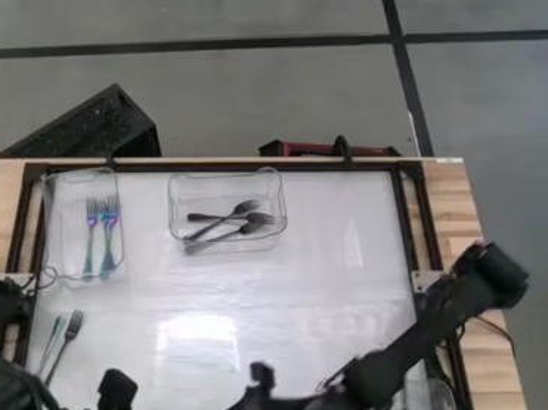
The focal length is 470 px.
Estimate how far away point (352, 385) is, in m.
0.638
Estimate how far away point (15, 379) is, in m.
0.573
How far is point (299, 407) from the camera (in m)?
0.669
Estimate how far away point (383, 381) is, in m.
0.623
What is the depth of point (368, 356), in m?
0.636
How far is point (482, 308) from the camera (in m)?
0.610
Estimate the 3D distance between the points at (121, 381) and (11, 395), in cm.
16.5
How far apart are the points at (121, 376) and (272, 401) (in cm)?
22.1
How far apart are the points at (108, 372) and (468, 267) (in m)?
0.538
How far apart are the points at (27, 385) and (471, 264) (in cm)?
60.4
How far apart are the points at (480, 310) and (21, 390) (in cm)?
58.9
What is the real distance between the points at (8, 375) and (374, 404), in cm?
46.9
